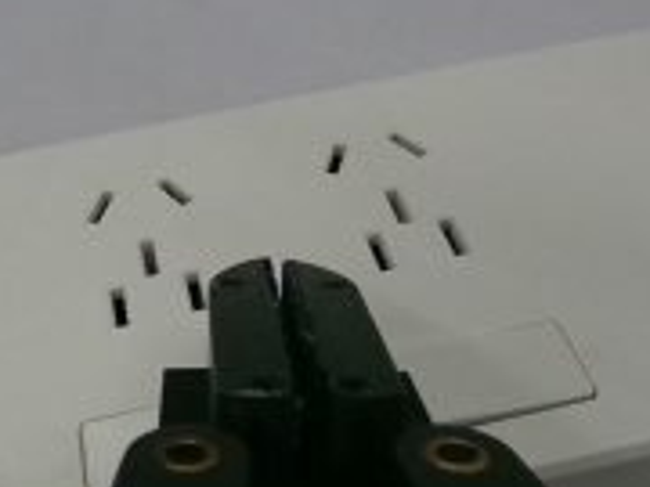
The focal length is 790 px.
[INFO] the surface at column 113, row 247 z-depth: 0.131 m.
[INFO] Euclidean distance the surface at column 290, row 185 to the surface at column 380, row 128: 0.023 m.
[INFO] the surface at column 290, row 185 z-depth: 0.142 m.
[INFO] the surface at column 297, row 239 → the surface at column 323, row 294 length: 0.041 m.
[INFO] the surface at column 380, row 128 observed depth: 0.152 m.
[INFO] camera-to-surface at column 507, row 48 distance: 0.207 m.
